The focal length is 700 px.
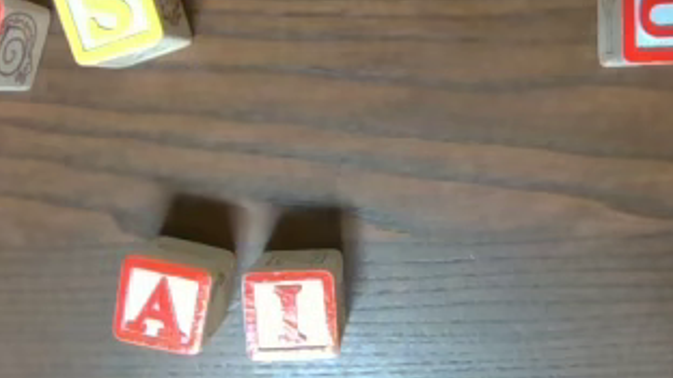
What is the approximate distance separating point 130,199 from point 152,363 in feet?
0.205

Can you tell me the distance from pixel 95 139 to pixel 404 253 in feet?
0.389

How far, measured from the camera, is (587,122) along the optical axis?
0.782 feet

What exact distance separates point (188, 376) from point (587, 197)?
162 mm

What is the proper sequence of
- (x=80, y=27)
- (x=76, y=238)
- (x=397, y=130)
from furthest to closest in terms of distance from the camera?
(x=76, y=238) → (x=397, y=130) → (x=80, y=27)

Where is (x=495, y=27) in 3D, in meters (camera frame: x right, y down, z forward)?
(0.055, -0.056, 0.238)

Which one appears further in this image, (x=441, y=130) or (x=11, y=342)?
(x=11, y=342)

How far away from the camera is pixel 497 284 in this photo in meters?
0.250

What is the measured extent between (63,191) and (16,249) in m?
0.029

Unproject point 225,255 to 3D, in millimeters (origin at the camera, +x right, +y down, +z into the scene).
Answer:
(-39, 24, 255)

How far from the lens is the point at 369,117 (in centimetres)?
24.8

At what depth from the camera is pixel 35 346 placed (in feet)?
0.904

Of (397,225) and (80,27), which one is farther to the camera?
(397,225)

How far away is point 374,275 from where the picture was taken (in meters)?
0.256

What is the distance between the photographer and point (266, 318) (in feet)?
0.759

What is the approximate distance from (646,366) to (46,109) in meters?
0.237

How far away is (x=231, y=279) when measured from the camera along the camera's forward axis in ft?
0.849

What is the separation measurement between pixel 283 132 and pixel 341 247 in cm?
4.6

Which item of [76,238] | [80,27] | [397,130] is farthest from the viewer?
[76,238]

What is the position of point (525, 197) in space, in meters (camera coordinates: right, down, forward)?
(0.068, 0.003, 0.245)

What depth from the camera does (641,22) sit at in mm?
203

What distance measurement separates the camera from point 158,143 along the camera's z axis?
0.848ft

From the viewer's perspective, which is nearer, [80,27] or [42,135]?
[80,27]
